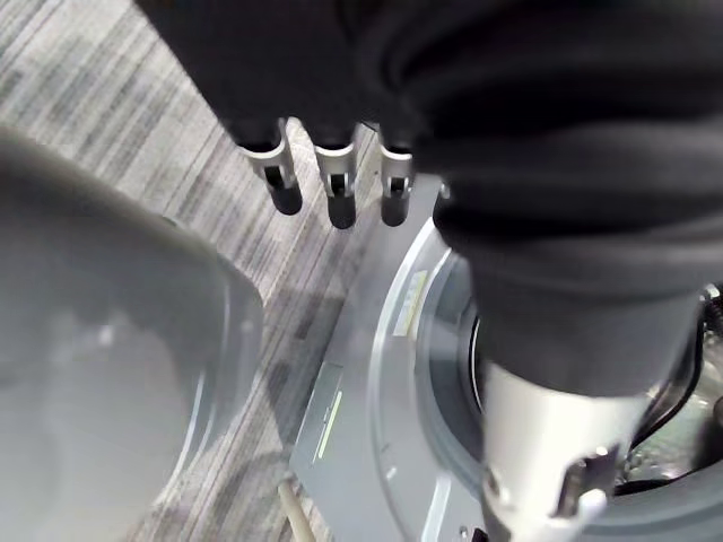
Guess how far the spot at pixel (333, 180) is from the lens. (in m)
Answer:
0.176 m
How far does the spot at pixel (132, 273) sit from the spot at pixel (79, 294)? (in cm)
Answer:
1.4 cm
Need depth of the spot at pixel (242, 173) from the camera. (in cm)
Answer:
61.2 cm
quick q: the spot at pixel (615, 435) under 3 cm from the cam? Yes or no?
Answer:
No
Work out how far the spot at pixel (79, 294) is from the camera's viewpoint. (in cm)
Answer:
8.0 cm
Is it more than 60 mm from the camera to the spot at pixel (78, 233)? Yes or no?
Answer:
Yes
